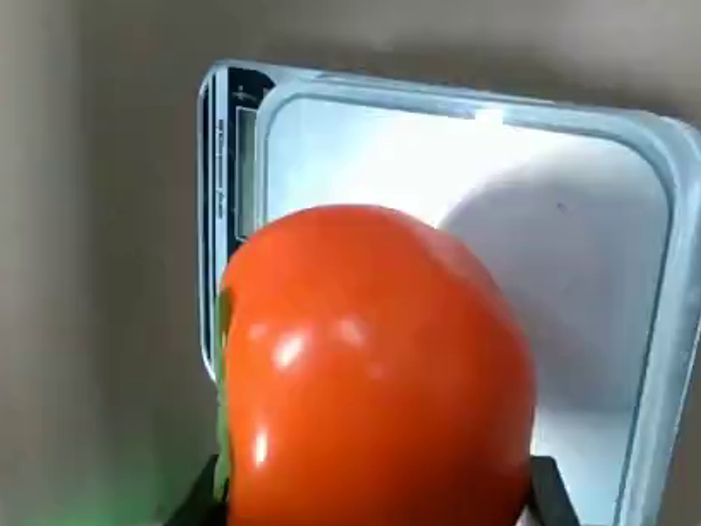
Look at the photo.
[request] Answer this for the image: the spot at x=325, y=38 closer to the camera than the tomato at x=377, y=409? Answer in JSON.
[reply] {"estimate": false}
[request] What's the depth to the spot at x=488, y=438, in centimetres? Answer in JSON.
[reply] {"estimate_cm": 12.5}
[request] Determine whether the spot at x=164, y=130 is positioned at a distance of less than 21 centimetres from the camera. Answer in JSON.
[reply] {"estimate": false}
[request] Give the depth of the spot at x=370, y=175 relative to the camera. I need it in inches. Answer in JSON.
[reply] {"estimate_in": 8.0}
